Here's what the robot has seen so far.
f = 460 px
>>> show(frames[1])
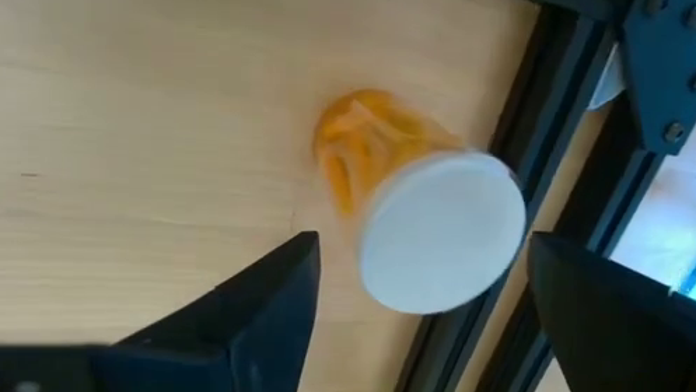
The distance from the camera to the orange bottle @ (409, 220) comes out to 10.1 centimetres.
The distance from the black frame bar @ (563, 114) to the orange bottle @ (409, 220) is 9.4 centimetres.
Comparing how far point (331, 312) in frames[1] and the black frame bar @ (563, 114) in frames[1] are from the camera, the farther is point (331, 312) in frames[1].
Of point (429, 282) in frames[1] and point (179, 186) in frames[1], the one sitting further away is point (179, 186) in frames[1].
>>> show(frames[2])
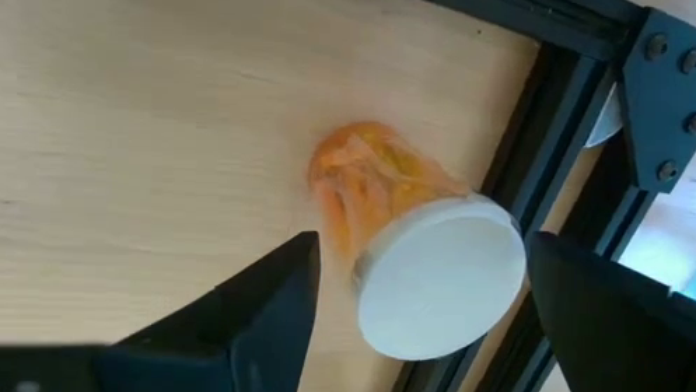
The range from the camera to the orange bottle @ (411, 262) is 9.7 centimetres.
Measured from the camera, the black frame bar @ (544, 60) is 15.6 centimetres away.
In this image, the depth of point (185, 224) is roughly 14.9 centimetres.
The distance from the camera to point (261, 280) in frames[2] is 8.2 centimetres.
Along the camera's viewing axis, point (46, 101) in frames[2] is 12.1 centimetres out.
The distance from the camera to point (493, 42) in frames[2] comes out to 15.1 centimetres.
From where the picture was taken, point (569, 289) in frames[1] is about 8.5 centimetres away.
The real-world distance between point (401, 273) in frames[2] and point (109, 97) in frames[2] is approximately 9.1 centimetres.
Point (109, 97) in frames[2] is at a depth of 12.4 centimetres.
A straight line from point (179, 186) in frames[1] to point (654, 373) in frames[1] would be 13.5 centimetres long.
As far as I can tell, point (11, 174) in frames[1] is 13.5 centimetres from the camera.
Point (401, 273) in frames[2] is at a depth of 9.8 centimetres.
